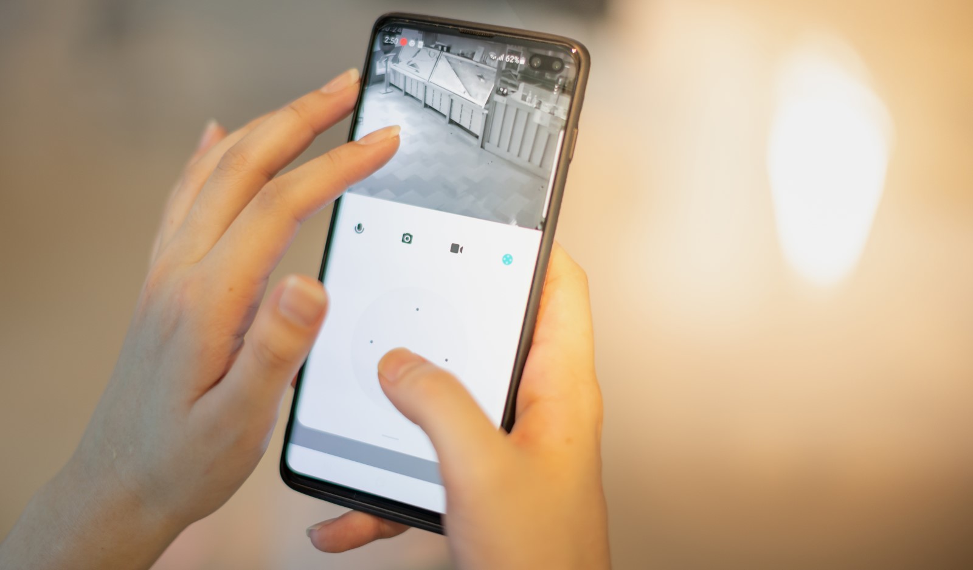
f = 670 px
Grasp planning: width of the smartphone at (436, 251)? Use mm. 68 mm
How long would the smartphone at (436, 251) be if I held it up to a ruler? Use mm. 155 mm
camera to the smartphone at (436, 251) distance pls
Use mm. 206 mm
